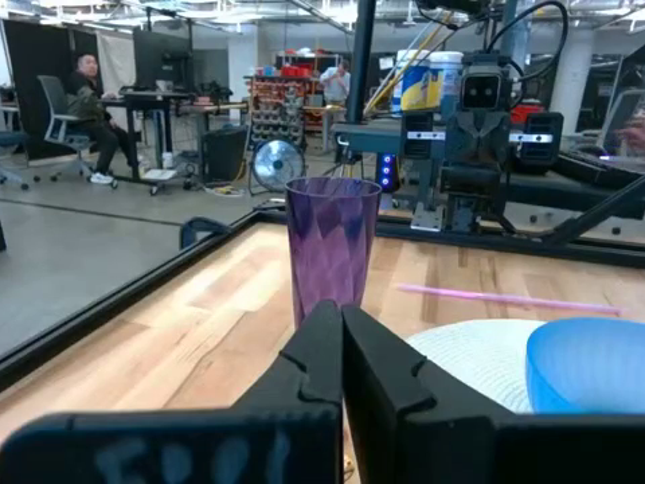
[request] Give me the range from the camera to the spot at 151,222. Measure in meters.
[reply] 2.68 m.
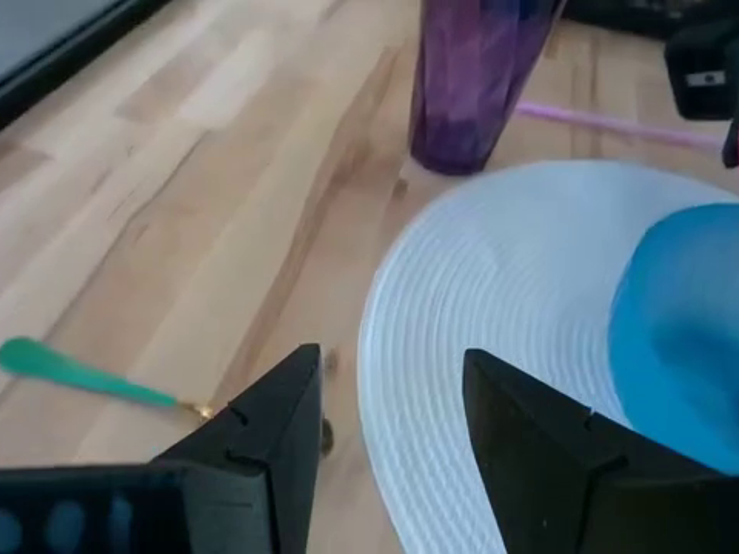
[request] Give me the range from the camera to the spot at 535,113. Measure in meters.
[reply] 0.42 m.
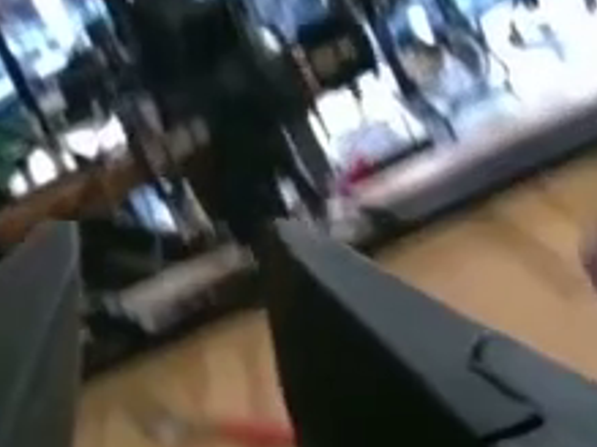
[request] Give me the range from the camera to the spot at 69,344. Measure in meters.
[reply] 0.09 m.
